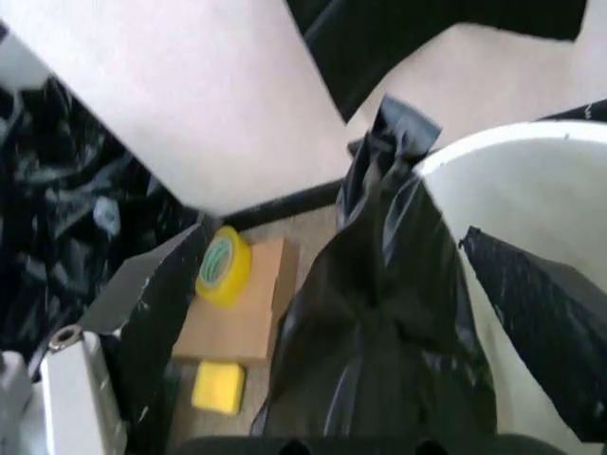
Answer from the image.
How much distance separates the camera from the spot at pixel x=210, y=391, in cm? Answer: Estimated at 60.4 cm.
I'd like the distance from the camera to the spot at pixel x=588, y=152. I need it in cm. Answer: Roughly 21.1 cm from the viewpoint.
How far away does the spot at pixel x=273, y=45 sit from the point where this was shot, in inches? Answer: The camera is 17.7 in from the spot at pixel x=273, y=45.
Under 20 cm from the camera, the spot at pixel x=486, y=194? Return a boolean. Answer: False
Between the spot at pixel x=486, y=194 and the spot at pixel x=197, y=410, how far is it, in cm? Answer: approx 60.5 cm
